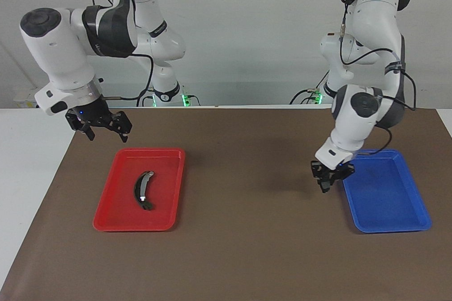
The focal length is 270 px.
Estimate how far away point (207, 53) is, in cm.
170.3
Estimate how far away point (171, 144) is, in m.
1.11
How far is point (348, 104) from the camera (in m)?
0.65
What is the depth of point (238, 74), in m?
1.85
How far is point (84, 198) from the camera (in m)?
0.97
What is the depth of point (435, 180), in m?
1.04
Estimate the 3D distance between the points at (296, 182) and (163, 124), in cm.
61.8
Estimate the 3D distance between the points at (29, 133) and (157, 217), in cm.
70.0
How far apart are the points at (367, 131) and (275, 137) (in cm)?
51.3
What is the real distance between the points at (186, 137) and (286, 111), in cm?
45.6
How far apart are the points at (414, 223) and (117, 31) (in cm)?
102.4
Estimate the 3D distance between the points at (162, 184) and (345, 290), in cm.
70.4
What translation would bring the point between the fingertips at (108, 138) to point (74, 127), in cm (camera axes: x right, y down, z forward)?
-6.2, -2.6, -5.7
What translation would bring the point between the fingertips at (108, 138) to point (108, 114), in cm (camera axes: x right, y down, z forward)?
4.5, -5.3, -8.8
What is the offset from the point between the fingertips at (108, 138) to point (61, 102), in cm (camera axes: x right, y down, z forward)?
0.2, -6.1, -19.5
